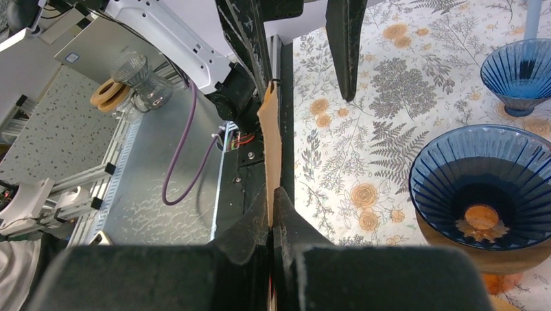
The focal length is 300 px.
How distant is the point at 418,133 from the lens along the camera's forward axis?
460mm

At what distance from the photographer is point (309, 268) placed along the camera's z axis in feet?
0.106

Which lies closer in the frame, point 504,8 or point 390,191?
point 390,191

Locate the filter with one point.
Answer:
(272, 135)

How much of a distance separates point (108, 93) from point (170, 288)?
0.940m

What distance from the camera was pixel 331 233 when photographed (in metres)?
0.441

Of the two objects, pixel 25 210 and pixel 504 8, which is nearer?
pixel 504 8

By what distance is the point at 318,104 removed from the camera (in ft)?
1.946

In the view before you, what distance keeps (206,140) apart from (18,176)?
1736 mm

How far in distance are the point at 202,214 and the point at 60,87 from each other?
2171mm

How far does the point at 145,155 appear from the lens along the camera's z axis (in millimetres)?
791

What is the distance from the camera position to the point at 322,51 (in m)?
0.677

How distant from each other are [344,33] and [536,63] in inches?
14.70

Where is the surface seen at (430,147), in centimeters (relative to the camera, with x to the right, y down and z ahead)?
(12.5, -0.6, 23.8)

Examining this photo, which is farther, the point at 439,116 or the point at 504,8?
the point at 504,8

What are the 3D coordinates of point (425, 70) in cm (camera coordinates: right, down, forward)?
(26.1, -14.8, 51.6)

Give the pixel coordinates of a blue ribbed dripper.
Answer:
(490, 187)

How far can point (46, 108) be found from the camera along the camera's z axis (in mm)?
1996

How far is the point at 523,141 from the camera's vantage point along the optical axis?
210 millimetres
